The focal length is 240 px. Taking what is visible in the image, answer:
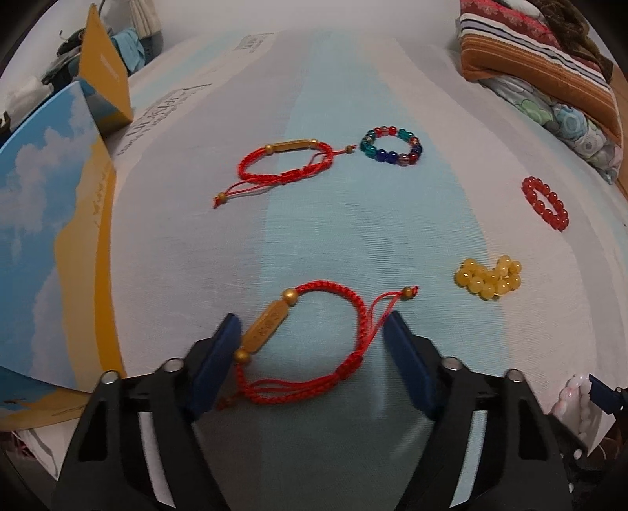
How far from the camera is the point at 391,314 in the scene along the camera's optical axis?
106 millimetres

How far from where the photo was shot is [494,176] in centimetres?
18.7

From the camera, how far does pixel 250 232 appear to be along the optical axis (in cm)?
13.6

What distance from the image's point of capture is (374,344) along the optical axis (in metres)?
0.108

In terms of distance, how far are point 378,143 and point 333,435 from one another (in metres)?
0.221

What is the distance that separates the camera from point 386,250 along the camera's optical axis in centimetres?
13.4

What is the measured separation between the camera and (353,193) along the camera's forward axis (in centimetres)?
15.7

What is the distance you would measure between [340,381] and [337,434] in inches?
1.01

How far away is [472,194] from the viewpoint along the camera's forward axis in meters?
0.167

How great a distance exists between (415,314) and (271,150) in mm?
154

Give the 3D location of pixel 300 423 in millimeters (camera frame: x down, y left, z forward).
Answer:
(72, 5, 88)

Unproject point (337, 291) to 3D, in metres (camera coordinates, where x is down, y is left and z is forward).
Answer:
(0.017, -0.013, 0.119)

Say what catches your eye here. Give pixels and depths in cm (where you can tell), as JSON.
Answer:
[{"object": "bunched yellow bead bracelet", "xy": [489, 277]}, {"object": "gold bar", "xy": [265, 327], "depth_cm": 10.6}, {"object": "striped cloth", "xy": [353, 236], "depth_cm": 13.8}, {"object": "red bead bracelet", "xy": [546, 203]}, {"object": "multicoloured bead bracelet", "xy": [393, 146]}]

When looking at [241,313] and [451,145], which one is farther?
[451,145]

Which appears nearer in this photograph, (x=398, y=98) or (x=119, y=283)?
(x=119, y=283)

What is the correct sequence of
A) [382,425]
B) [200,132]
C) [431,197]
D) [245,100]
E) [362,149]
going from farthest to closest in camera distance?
[245,100]
[200,132]
[362,149]
[431,197]
[382,425]

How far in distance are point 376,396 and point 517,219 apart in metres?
0.192

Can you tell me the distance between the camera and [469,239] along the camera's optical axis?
0.463ft
